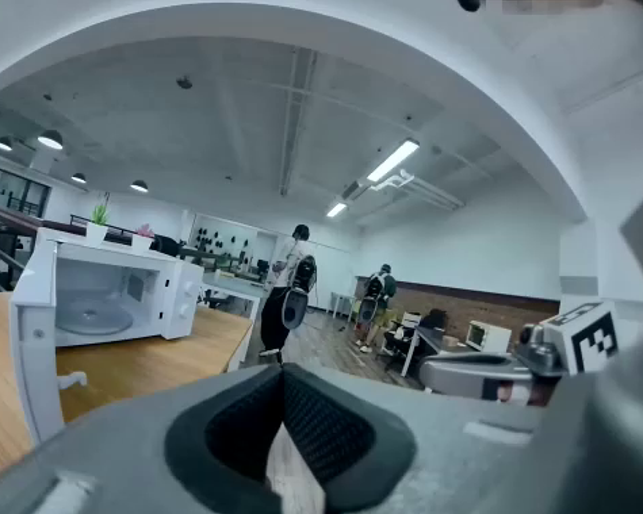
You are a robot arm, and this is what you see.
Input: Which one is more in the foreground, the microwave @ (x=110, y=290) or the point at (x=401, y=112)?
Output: the microwave @ (x=110, y=290)
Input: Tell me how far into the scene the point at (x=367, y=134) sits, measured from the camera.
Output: 3.00 m
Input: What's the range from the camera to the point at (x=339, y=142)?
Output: 3.30 m
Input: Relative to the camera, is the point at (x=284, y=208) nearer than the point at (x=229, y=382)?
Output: nope
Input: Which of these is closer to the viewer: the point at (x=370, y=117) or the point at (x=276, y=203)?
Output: the point at (x=370, y=117)
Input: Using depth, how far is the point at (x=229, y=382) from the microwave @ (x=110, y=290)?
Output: 0.83 m
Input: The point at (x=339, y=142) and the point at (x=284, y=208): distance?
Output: 2.44 m
